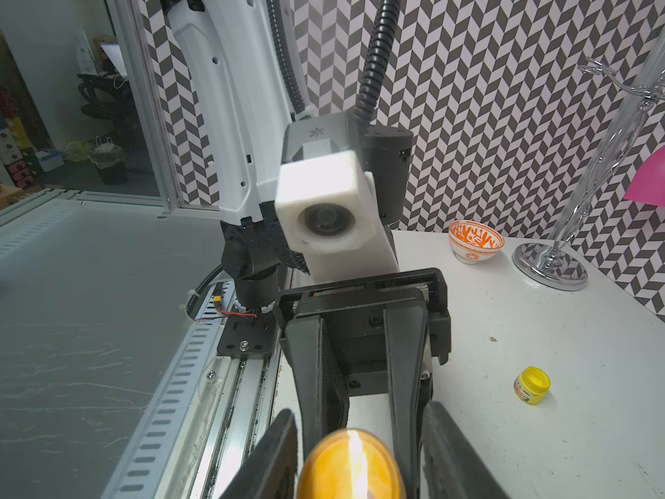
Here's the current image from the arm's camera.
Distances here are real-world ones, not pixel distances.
How far is pixel (43, 479) located from pixel (617, 356)?
76.1 cm
What depth would a depth sensor at the camera report for pixel (395, 113)?
59.1 cm
What's the 3D distance pixel (395, 113) to pixel (553, 137)?
36.8 cm
Where along the depth axis is pixel (553, 137), counting from the camera?
61.8 cm
I need to know: is pixel (309, 458) nearer the camera than pixel (432, 55) is?
Yes
how far away is pixel (617, 356) from the camera in this shot
43.7 cm
Say the depth of pixel (43, 479).
25.2 cm
